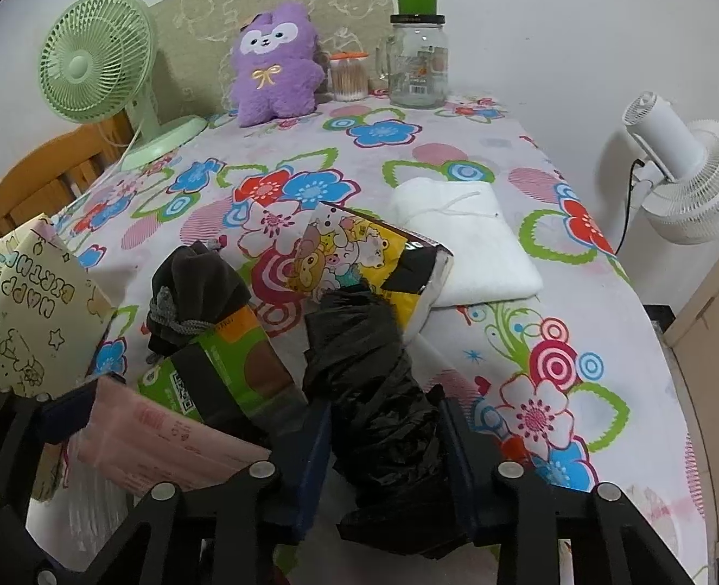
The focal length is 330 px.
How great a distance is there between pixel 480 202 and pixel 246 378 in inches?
6.62

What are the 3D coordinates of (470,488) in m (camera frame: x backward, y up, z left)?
(-0.068, -0.047, -0.026)

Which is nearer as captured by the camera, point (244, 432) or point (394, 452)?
point (394, 452)

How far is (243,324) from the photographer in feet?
0.493

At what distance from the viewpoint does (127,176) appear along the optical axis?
0.410m

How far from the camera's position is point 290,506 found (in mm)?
66

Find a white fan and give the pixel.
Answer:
(693, 173)

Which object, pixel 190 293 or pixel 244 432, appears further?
pixel 190 293

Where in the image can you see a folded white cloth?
(465, 238)

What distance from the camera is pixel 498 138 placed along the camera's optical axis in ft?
1.075

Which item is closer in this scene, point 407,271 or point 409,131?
point 407,271

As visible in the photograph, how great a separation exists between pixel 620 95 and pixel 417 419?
728 millimetres

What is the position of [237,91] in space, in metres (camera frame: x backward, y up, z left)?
(-0.408, 0.300, 0.184)

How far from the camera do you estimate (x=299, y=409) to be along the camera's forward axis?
0.131m

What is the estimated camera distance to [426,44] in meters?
0.341

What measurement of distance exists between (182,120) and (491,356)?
62.2cm

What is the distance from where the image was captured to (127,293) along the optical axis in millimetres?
218

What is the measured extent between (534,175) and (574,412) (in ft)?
0.749

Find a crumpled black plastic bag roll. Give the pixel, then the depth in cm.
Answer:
(373, 385), 11.6 cm

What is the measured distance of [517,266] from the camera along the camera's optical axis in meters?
0.166
